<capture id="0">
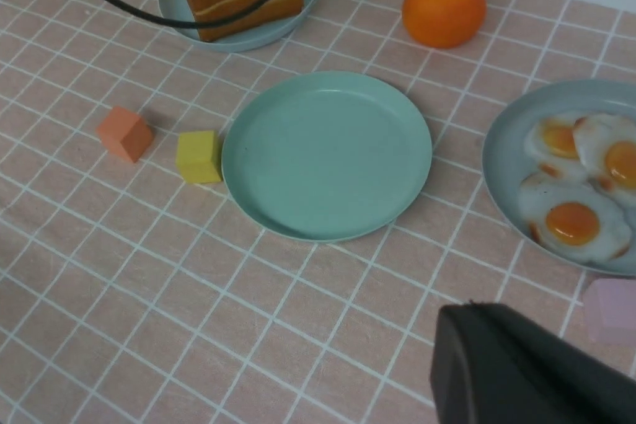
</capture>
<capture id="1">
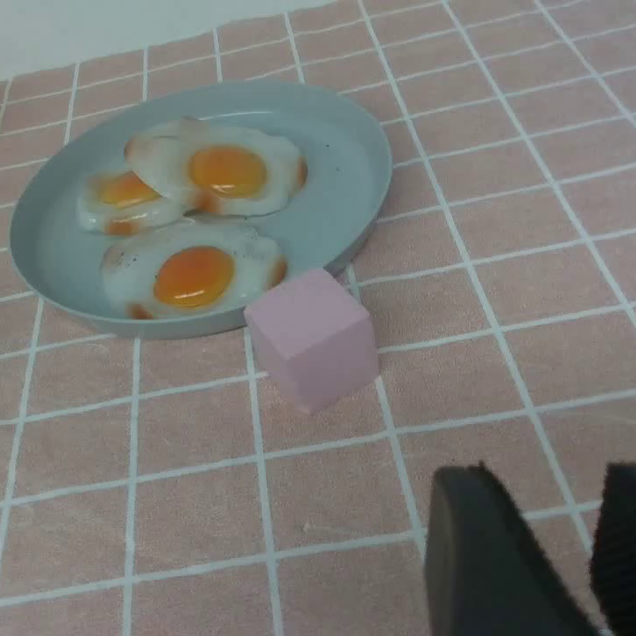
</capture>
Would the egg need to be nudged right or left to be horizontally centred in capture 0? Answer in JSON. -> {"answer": "left"}
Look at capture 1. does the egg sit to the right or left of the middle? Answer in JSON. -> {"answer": "left"}
